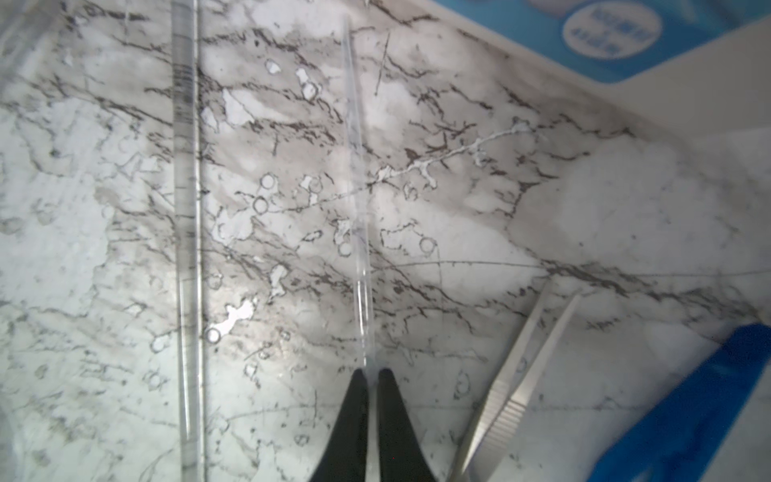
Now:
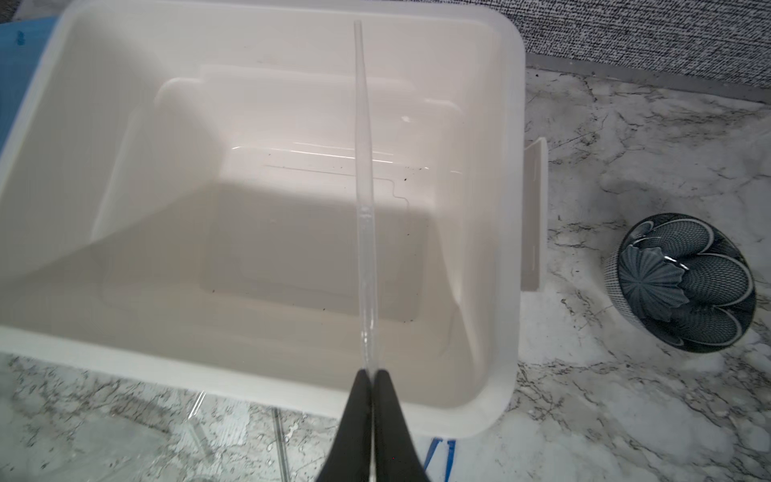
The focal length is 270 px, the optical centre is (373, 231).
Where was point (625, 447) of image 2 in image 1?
out of view
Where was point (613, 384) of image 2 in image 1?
out of view
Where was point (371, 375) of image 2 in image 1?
on the gripper
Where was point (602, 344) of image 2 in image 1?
out of view
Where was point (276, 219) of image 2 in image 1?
out of view
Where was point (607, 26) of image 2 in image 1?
out of view
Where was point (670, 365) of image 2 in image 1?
out of view
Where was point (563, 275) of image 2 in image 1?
out of view
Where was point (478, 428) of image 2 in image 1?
out of view
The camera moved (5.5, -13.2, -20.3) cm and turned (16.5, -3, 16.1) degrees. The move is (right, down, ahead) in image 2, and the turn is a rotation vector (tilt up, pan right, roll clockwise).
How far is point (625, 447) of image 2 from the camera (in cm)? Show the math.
In image 1: out of view, so can't triangulate
Estimated depth: about 26.7 cm
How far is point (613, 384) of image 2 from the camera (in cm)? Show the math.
In image 1: out of view, so can't triangulate
Estimated depth: about 27.8 cm
